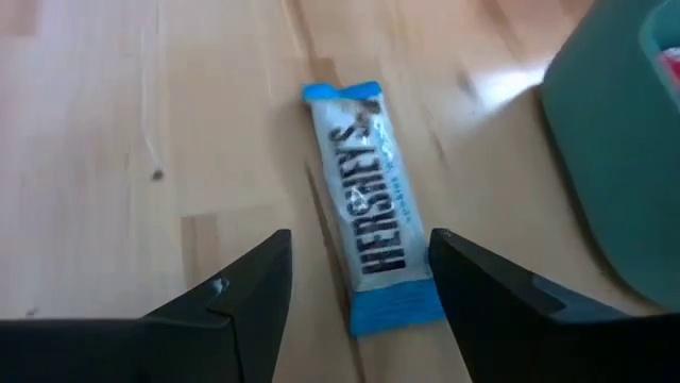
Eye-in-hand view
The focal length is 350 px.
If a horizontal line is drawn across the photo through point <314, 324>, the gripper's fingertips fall above it.
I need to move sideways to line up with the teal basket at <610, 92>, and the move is 8.3 cm right.
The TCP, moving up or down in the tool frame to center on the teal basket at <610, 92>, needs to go 4.6 cm up.
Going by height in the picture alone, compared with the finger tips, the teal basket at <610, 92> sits higher.
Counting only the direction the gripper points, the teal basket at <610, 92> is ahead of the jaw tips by 2.7 cm.
